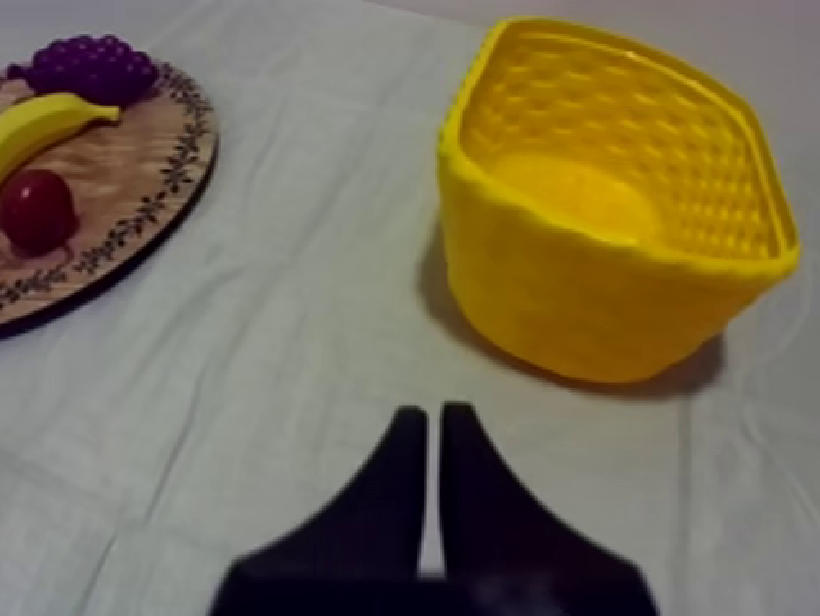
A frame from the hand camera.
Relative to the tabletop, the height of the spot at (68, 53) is 2.0 inches.
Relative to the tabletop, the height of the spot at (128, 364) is 0.0 inches.
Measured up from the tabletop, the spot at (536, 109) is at 1.7 inches.
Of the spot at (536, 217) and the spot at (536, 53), the spot at (536, 53) is lower.
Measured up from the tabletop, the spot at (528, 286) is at 2.5 inches.
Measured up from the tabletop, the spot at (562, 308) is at 2.3 inches.
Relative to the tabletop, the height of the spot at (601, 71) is 3.2 inches.
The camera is 10.2 inches above the tabletop.
